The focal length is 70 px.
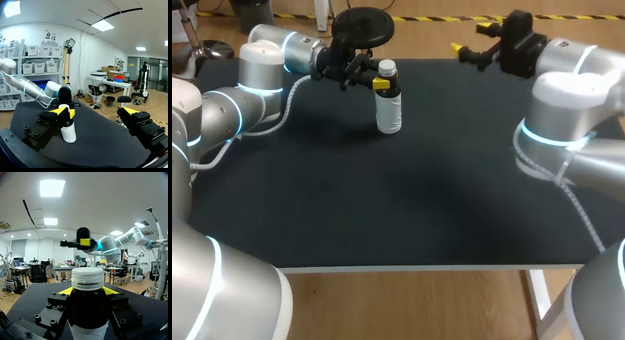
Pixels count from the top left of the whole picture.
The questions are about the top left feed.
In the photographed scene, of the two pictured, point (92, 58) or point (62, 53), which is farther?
point (92, 58)

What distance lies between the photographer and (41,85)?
5.293 ft

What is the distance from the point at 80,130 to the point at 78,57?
2471 mm

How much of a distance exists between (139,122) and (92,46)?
10.266 ft

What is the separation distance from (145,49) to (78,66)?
3683mm

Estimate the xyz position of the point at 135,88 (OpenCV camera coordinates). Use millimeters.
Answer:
(1725, 168, 2064)

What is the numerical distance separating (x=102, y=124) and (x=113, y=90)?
2866 mm

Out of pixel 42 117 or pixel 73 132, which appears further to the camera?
pixel 73 132

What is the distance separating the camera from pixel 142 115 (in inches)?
2.27

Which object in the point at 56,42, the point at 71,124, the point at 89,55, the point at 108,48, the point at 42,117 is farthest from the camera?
the point at 108,48

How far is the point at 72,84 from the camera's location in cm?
257.1

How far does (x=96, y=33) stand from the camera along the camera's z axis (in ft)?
7.94

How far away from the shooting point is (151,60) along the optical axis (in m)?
3.07

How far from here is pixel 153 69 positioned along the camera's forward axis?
3.09 metres

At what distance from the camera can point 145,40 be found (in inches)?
72.30

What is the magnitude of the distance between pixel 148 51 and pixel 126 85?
11.720 feet

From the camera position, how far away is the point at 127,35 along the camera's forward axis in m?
2.06

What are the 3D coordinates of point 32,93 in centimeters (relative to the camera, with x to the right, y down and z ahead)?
(-33.9, 5.9, 39.4)

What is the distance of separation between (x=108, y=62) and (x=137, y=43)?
181.8 centimetres

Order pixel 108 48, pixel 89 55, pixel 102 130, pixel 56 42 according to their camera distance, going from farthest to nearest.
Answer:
pixel 108 48, pixel 89 55, pixel 56 42, pixel 102 130

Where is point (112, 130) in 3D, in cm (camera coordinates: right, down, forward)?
(14.9, 27.0, 33.7)

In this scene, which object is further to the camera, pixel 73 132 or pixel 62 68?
pixel 62 68

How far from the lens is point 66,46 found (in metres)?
1.60
